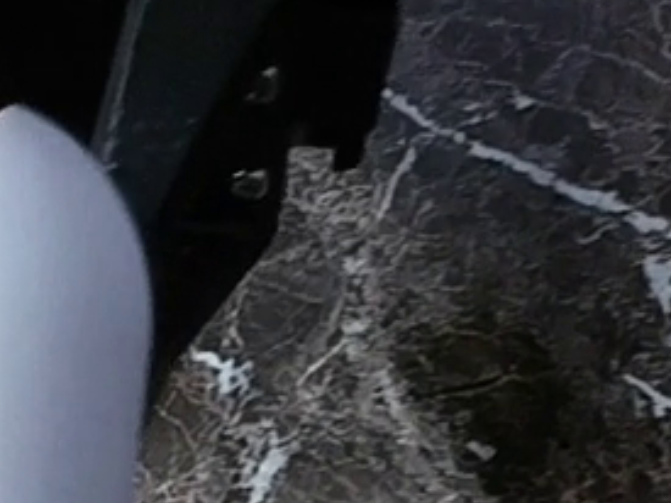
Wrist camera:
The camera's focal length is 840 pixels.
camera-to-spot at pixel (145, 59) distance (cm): 10.1
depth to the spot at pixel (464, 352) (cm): 22.6
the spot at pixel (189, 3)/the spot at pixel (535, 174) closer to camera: spot at pixel (189, 3)
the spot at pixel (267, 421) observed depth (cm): 24.5
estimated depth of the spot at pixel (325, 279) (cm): 27.2
